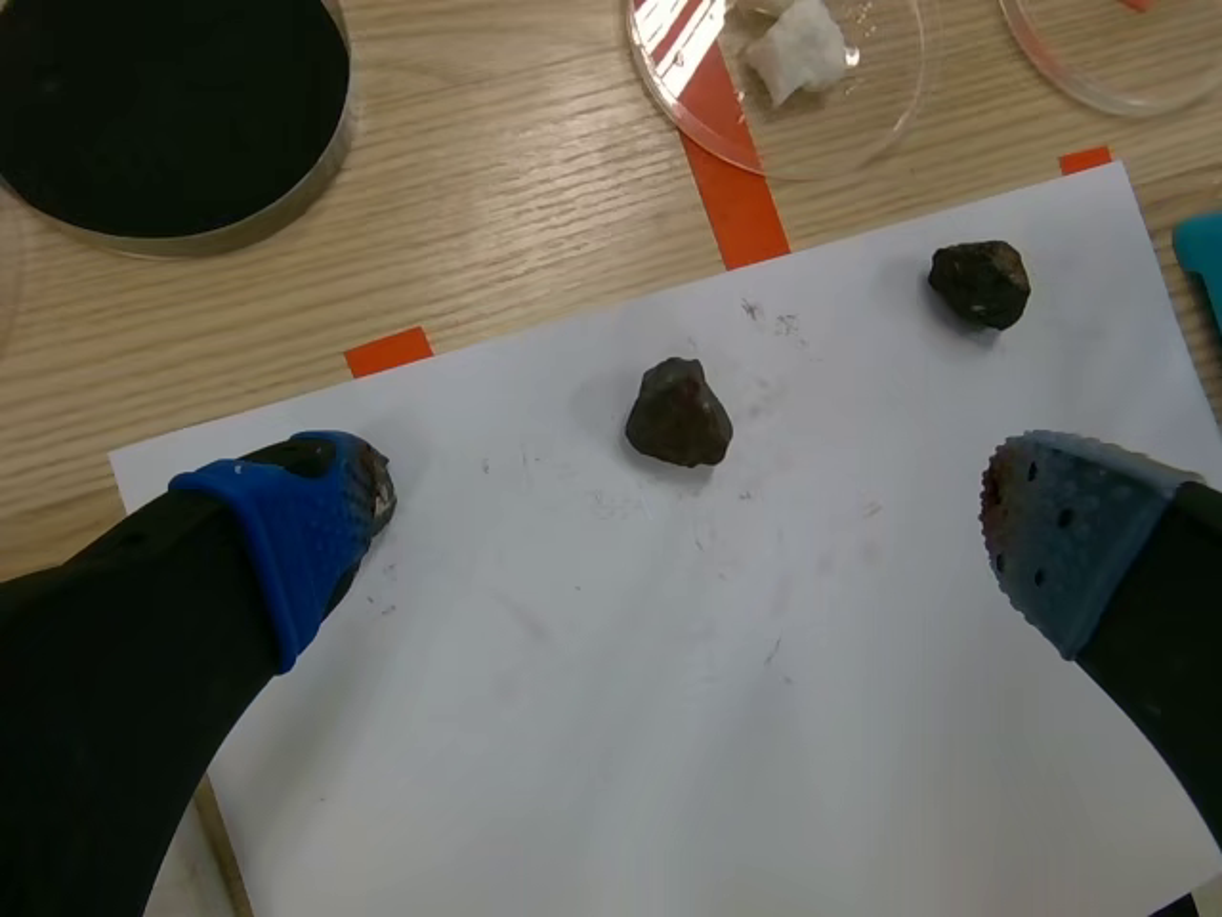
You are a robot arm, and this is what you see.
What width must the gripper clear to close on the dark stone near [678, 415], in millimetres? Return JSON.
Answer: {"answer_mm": 25}
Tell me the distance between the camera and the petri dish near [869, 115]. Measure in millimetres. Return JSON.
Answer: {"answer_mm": 218}
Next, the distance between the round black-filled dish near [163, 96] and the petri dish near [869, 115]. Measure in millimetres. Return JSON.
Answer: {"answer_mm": 187}
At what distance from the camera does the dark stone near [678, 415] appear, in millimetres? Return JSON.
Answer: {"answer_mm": 179}
